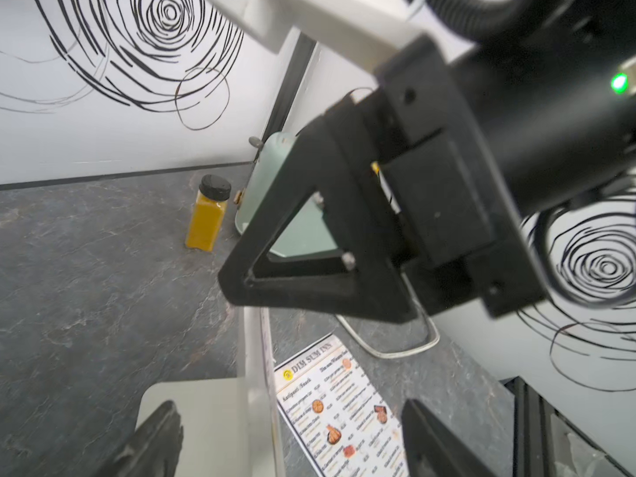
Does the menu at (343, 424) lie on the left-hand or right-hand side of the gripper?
Right
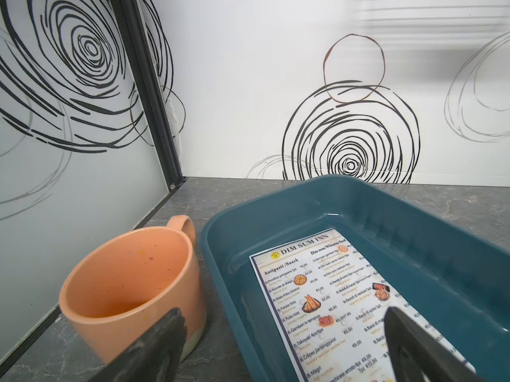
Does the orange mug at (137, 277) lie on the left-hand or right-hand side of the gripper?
Left
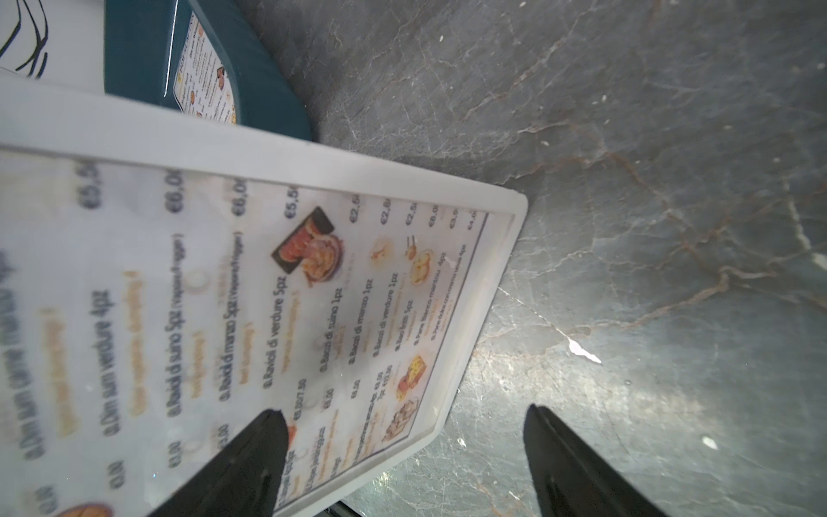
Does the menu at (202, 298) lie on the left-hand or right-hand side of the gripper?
Left
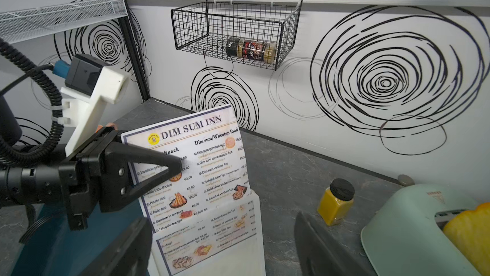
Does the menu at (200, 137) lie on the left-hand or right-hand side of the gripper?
Left
